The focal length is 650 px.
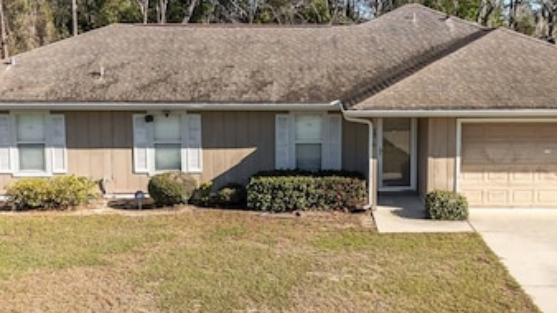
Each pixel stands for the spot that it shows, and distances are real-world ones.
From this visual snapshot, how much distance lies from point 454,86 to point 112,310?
8850 millimetres

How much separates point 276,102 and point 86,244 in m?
5.30

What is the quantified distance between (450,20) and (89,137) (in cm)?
1130

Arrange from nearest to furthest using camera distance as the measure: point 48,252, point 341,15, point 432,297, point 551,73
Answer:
point 432,297, point 48,252, point 551,73, point 341,15

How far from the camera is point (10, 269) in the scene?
11153 millimetres

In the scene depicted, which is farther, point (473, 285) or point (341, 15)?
point (341, 15)

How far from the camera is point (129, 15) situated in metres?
36.7

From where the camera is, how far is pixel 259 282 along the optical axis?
1014cm

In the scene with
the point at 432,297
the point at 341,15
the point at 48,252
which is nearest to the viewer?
the point at 432,297

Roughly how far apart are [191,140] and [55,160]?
3300 mm

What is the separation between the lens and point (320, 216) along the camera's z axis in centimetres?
1413

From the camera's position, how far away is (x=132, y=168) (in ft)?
52.6

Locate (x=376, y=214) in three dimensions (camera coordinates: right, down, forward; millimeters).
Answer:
(2156, 1275, 14105)

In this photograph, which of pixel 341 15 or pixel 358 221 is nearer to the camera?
pixel 358 221

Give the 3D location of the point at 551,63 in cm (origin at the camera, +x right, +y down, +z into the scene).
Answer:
(666, -227, 1530)

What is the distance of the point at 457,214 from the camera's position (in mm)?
13500

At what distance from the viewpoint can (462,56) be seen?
1568 cm

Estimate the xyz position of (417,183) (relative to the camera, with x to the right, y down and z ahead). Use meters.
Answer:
(3.48, 0.67, 15.95)

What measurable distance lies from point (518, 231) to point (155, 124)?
28.5 feet

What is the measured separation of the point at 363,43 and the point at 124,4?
2130 centimetres

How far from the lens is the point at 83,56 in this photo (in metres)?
17.5

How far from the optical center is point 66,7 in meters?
39.4

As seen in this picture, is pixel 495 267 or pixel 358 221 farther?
pixel 358 221
